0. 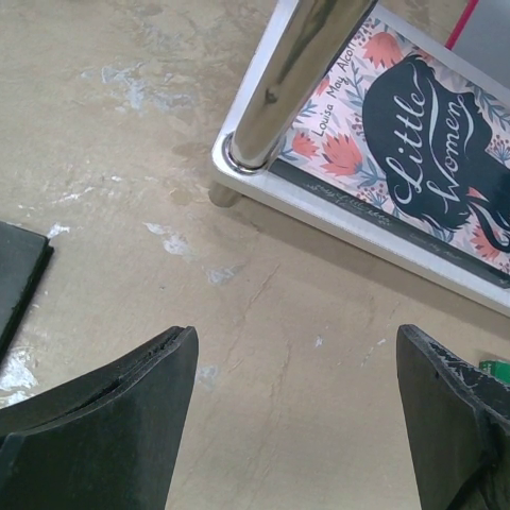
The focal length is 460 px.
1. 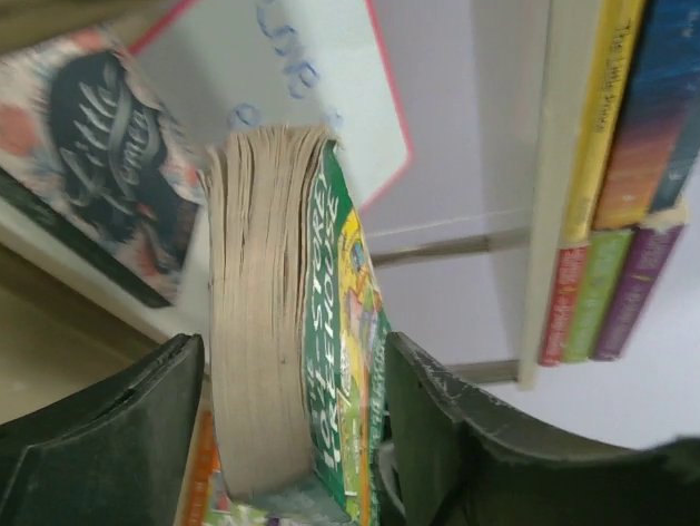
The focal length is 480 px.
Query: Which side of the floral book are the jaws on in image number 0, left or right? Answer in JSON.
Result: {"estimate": "left"}
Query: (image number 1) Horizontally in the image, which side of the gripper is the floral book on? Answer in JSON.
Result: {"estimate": "left"}
